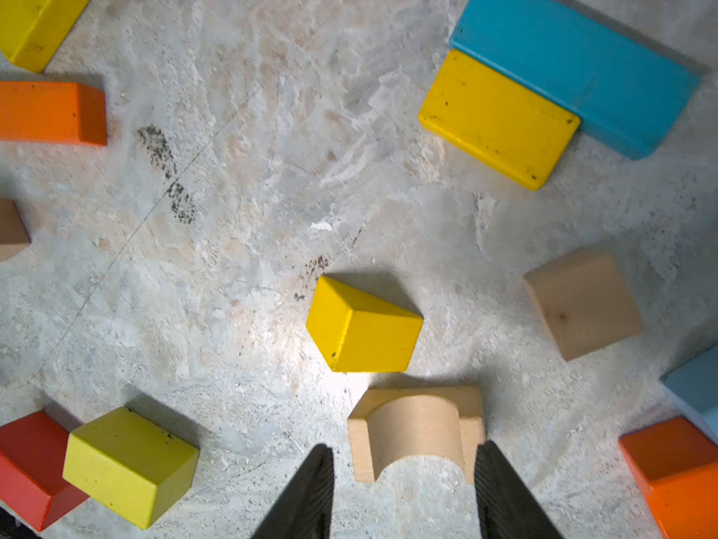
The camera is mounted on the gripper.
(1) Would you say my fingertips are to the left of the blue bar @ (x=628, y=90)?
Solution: yes
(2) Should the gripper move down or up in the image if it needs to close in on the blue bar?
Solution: up
